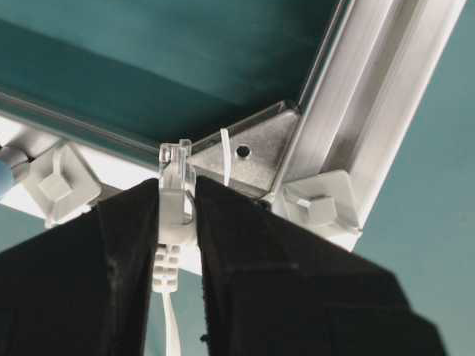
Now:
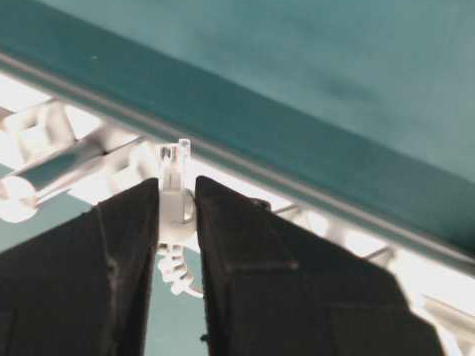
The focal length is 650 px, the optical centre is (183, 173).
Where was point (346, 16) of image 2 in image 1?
out of view
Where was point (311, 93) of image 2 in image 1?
[6, 1]
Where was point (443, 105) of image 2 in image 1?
[127, 4]
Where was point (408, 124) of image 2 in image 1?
[98, 25]
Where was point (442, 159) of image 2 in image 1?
[134, 57]
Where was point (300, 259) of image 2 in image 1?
on the gripper
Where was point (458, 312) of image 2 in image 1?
hidden
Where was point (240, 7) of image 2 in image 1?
out of view
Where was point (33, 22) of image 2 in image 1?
out of view
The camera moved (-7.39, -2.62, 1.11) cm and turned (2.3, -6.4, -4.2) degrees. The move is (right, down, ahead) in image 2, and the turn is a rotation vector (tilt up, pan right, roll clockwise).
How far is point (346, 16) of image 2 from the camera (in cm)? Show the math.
Same point in image 1: out of view, so can't triangulate
Depth: about 21.0 cm
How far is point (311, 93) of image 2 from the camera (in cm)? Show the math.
Same point in image 1: (6, 1)
Lens distortion: small
With the camera's turn undone = (6, 1) rotated by (-2.3, 6.4, 4.2) degrees = (95, 23)
Disparity in x = 95 - 311 = -216 px
Pixels from centre = 95 - 183 = -88 px
Depth = (focal length * move right - pixels from centre * move ahead) / disparity = (650 * (-7.39) - (-88) * 1.11) / (-216) = (-4803.5 - (-97.68)) / (-216) = -4705.82 / (-216) = 21.8 cm
